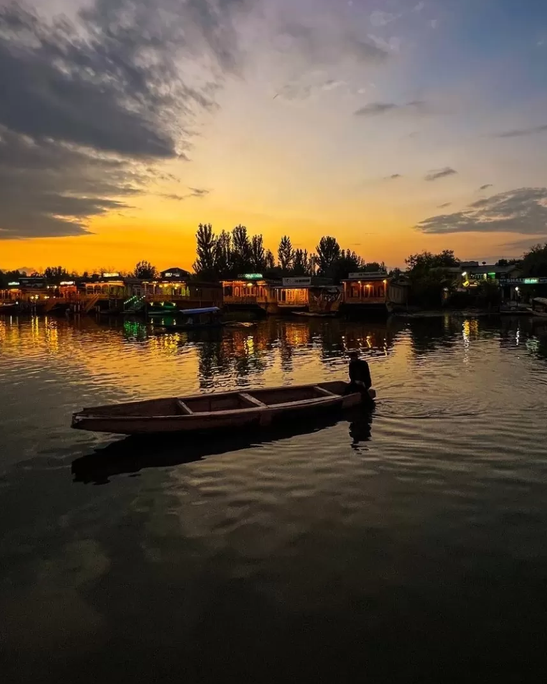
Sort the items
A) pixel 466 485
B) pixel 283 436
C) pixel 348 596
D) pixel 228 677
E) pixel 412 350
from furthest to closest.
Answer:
pixel 412 350, pixel 283 436, pixel 466 485, pixel 348 596, pixel 228 677

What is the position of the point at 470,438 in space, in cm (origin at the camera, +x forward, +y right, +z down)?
(1382, 540, 264)

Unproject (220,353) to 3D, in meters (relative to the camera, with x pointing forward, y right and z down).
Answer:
(33.64, -3.52, 0.70)

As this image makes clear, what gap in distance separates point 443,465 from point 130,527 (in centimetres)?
702

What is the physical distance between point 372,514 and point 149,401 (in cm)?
759

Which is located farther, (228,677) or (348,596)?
(348,596)

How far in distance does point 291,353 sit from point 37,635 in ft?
85.2

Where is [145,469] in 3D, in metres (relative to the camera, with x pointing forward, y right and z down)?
(12.57, -3.09, 3.08)

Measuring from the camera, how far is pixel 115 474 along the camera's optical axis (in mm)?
12349

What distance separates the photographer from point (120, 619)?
701 centimetres

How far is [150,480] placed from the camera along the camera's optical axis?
11881 mm

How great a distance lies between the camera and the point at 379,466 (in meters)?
12.1

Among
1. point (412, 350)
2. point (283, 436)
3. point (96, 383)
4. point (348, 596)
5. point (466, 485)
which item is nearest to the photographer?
point (348, 596)

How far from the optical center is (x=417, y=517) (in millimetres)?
9404

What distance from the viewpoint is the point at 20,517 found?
10.3 m

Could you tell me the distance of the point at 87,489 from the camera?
1150 centimetres

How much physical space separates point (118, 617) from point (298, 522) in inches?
136

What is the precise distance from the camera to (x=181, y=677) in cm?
599

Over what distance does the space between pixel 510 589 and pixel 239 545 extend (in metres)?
4.18

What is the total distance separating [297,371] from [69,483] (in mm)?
14863

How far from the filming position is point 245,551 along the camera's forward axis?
28.0ft

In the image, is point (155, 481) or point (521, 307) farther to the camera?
point (521, 307)

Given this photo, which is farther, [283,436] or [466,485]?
[283,436]
